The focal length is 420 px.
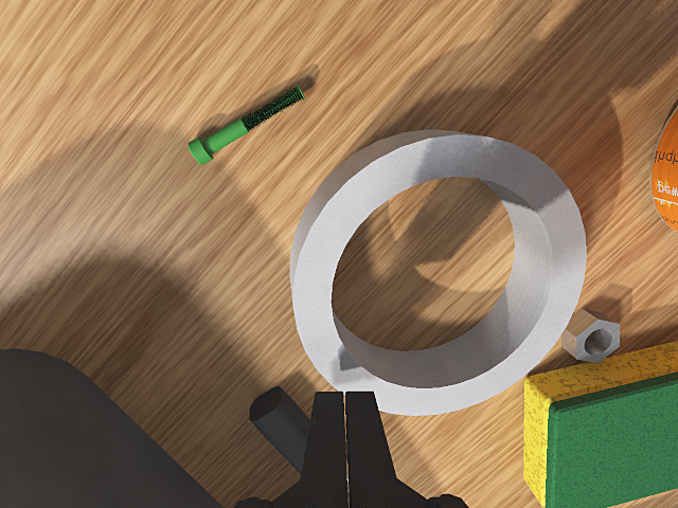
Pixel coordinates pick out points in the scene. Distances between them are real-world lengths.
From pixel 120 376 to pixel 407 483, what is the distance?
0.14 metres

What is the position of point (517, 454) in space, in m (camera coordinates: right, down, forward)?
(0.087, 0.097, 0.203)

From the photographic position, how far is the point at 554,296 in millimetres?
145

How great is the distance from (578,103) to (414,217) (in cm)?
7.0

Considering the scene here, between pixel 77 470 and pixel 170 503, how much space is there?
0.04 meters

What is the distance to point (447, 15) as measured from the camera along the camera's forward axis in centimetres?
13.1

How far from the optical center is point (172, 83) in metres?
0.13

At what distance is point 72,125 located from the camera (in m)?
0.13

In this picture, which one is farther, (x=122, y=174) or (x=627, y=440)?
(x=627, y=440)

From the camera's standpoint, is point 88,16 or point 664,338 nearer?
point 88,16

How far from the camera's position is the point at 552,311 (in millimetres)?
147

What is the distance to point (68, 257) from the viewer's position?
0.455 ft

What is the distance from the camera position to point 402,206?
151mm

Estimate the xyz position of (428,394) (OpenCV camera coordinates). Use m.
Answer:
(0.032, 0.051, 0.151)

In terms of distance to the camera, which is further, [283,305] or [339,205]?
[283,305]

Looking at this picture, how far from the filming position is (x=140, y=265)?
143 millimetres
